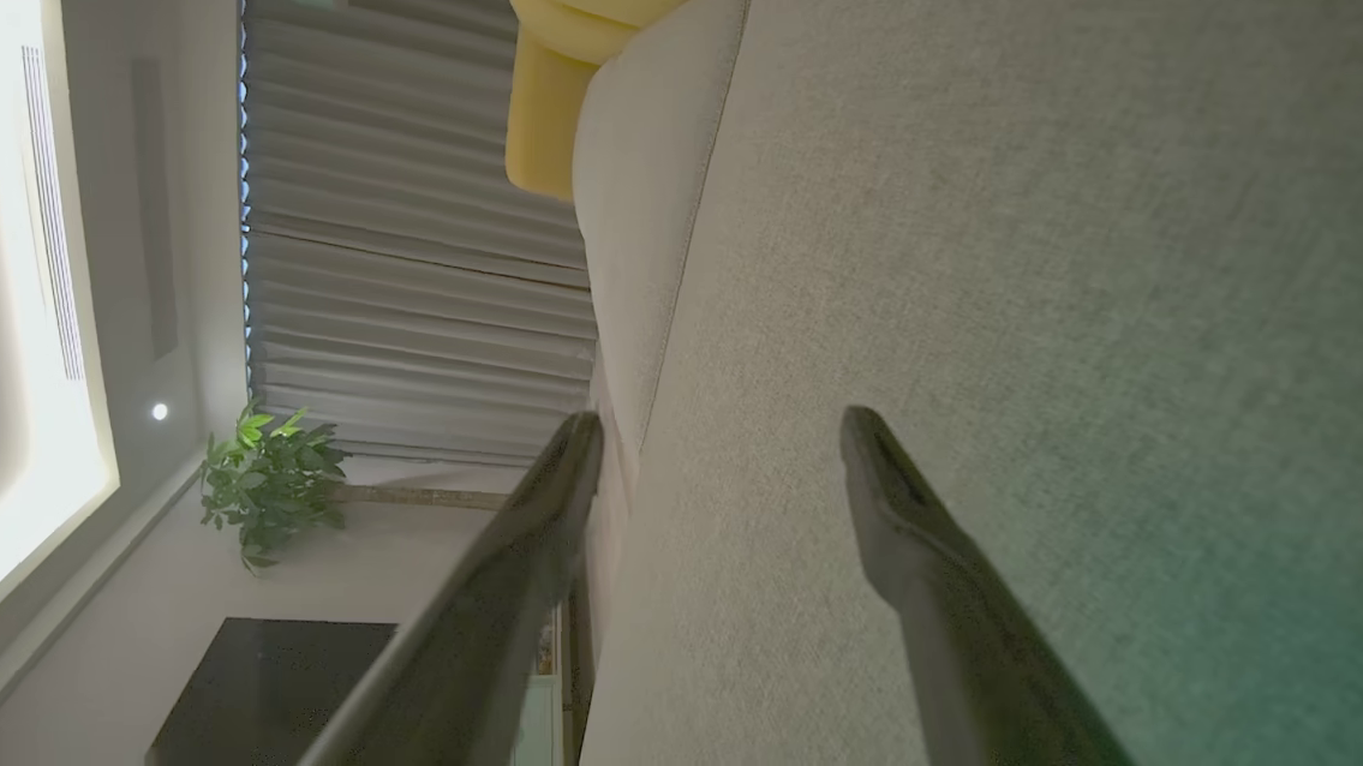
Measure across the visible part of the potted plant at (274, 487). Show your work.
True size ≈ 67.4 cm
Endpoints: (238, 419), (298, 532)
Size in pixels = sqrt((298 - 238)^2 + (532 - 419)^2) = 128 px
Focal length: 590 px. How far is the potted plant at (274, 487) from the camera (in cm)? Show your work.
Distance from the camera = focal length * true size / size in pixels = 590 * 67.4 / 128 = 310.7 cm
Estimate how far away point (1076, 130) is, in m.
0.12
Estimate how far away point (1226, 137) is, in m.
0.09
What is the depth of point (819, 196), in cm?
21.0
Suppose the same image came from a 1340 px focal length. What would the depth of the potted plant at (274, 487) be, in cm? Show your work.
Distance from the camera = focal length * true size / size in pixels = 1340 * 67.4 / 128 = 705.6 cm
